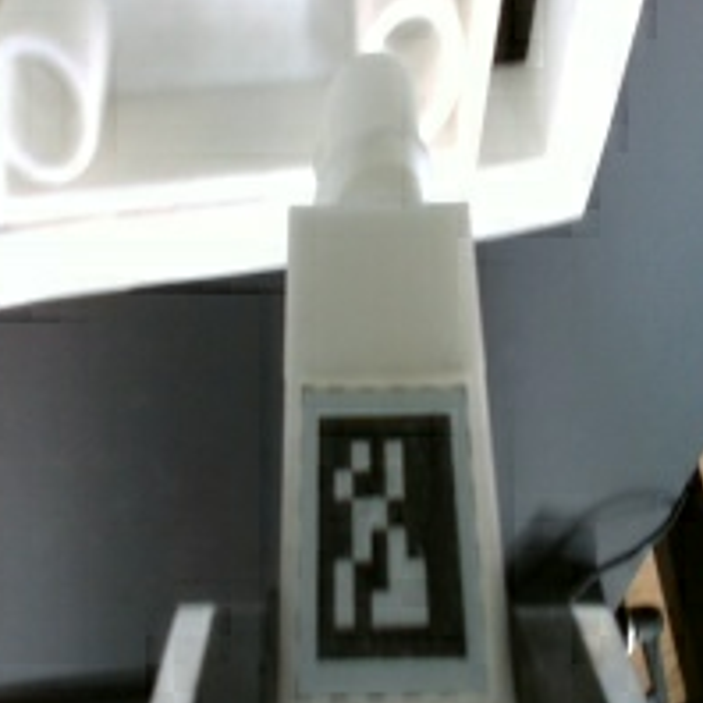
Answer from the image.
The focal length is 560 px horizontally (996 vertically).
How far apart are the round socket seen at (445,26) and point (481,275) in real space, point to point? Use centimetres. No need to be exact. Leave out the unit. 11
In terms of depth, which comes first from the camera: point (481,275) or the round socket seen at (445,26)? round socket seen at (445,26)
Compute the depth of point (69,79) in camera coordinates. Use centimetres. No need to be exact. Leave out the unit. 18
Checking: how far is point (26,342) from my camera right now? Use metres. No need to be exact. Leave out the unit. 0.27
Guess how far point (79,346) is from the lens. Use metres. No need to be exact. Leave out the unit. 0.27
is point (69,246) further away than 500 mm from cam No.
